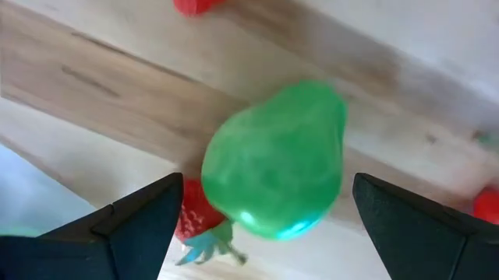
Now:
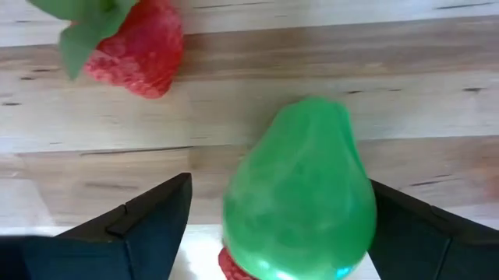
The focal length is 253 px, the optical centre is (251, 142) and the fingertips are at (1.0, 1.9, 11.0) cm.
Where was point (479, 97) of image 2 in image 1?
[433, 146]
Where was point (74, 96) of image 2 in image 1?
out of view
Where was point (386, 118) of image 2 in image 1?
[357, 128]
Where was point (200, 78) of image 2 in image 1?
[234, 20]
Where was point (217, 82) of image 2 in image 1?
[243, 31]
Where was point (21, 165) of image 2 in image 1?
out of view
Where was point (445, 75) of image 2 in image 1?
[420, 117]
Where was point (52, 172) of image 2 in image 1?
[24, 34]
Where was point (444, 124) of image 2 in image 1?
[400, 156]
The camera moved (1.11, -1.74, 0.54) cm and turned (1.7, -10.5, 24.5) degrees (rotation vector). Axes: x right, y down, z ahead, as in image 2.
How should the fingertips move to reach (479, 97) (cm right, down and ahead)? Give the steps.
Match in image 1: (433, 146)
Lens distortion: small
Without the rotation = (433, 146) rotated by (-1.7, 10.5, -24.5) degrees = (496, 55)
Disparity in y = 55 − 97 = -42 px
Pixels from centre = 55 − 142 = -87 px
Depth = (focal length × move down − pixels from centre × move ahead) ÷ disparity = (253 × (-1.74) − (-87) × 0.54) ÷ (-42) = (-440.22 − (-46.98)) ÷ (-42) = -393.24 ÷ (-42) = 9.4 cm
Right of the camera = (x − centre x) × depth ÷ focal length = (479 − 251) × 9.4 ÷ 253 = 8.5 cm
Down from the camera = (y − centre y) × depth ÷ focal length = (97 − 142) × 9.4 ÷ 253 = -1.7 cm
From the fingertips = (right, down, depth) − fingertips = (8.5, -1.7, 9.4) − (1.0, 1.9, 11.0) = (7.5, -3.6, -1.6) cm
Between the fingers? no
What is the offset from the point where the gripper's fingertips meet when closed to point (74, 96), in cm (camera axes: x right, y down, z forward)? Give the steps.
Match in image 1: out of view, so can't triangulate
Estimated depth ≈ 10.4 cm
Right of the camera = (x − centre x) × depth ÷ focal length = (74 − 251) × 10.4 ÷ 253 = -7.3 cm
Down from the camera = (y − centre y) × depth ÷ focal length = (96 − 142) × 10.4 ÷ 253 = -1.9 cm
From the fingertips = (right, down, depth) − fingertips = (-7.3, -1.9, 10.4) − (1.0, 1.9, 11.0) = (-8.3, -3.8, -0.6) cm
Between the fingers? no
